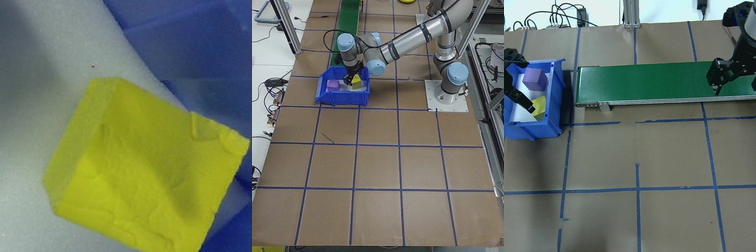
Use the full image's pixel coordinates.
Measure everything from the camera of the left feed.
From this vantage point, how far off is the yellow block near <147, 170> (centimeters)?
17.5 cm, roughly.
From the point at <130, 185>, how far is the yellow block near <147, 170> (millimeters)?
Roughly 9 mm.
